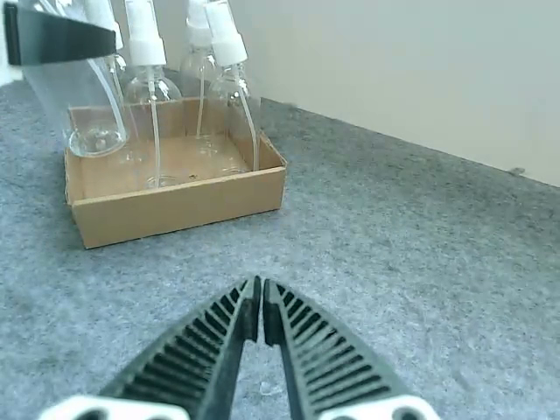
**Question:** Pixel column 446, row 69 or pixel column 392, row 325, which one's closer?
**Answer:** pixel column 392, row 325

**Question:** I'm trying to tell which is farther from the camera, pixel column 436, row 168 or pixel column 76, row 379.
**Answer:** pixel column 436, row 168

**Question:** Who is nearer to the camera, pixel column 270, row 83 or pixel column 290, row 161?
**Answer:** pixel column 290, row 161

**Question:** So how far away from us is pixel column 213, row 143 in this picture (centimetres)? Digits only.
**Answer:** 40.3

